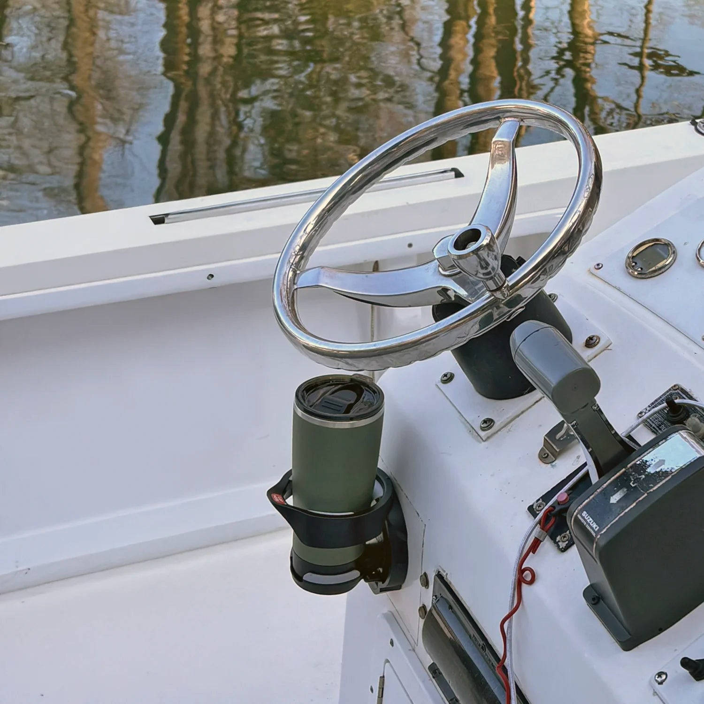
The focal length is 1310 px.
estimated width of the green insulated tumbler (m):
0.08
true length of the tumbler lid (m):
0.09
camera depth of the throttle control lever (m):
1.03
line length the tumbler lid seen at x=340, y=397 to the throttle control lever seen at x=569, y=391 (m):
0.31
